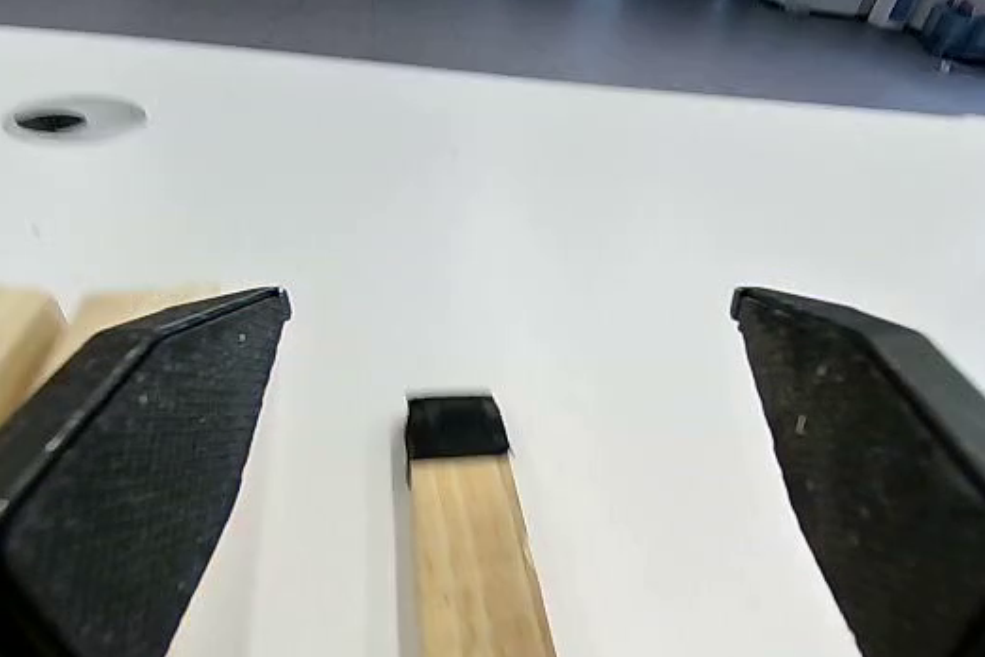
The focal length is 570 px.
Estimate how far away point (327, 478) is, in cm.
14.9
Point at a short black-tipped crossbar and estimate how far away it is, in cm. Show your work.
Position in the image: (465, 537)
Edges: (412, 547), (527, 537)
Size in the image = sqrt((527 - 412)**2 + (547 - 537)**2) = 115 px
True size ~ 2.6 cm
Depth = focal length * true size / size in the image = 570 * 2.6 / 115 = 12.9 cm
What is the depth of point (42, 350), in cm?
14.8
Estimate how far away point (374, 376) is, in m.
0.179
